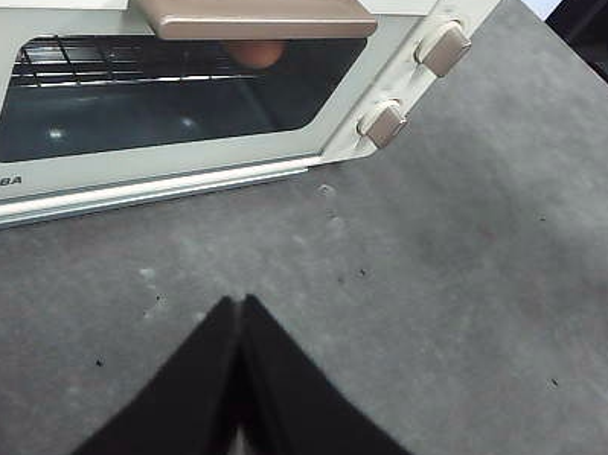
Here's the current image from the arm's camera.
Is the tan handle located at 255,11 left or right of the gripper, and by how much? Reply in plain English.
I'd say 0.6 cm to the right.
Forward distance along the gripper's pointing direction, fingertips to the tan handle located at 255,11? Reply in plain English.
21.6 cm more.
